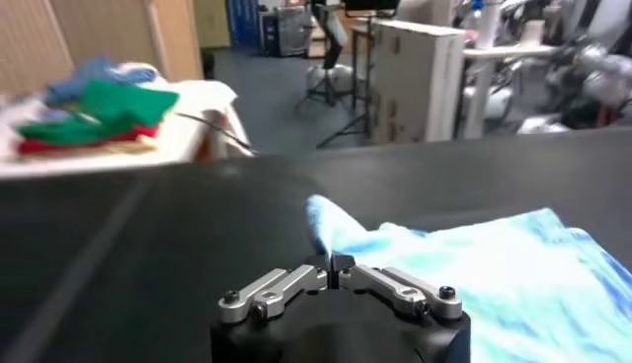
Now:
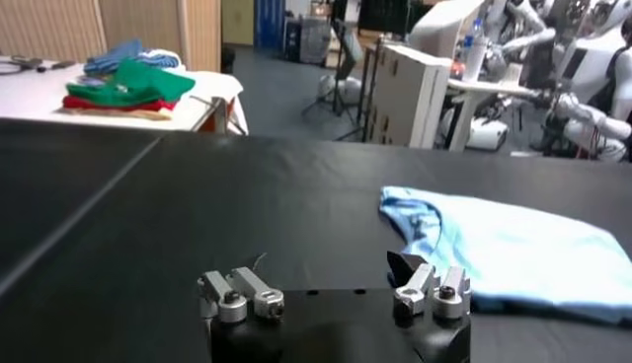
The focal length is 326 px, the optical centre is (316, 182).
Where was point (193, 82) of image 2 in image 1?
[176, 96]
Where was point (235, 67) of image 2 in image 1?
[217, 71]
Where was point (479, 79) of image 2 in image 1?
[495, 44]
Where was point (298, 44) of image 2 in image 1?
[277, 38]
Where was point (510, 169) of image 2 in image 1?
[604, 150]
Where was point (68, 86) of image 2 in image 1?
[20, 127]
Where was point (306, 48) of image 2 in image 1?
[286, 41]
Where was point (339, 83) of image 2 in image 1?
[328, 72]
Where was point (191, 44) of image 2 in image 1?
[167, 52]
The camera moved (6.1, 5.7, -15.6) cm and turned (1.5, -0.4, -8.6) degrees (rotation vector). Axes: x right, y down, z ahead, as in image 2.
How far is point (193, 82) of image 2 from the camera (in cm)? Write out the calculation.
Same point in image 1: (176, 96)
Lens distortion: small
Corrected for the turn = (176, 96) rotated by (-1.5, 0.4, 8.6) degrees = (193, 86)
Shift in y = 86 − 82 = 4 px, too small to triangulate
Depth ≈ 94.4 cm
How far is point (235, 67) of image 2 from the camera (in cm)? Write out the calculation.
Same point in image 1: (217, 71)
Lens distortion: small
Corrected for the turn = (217, 71) rotated by (-1.5, 0.4, 8.6) degrees = (237, 67)
Shift in x = 237 − 235 = 2 px, too small to triangulate
Depth ≈ 529.9 cm
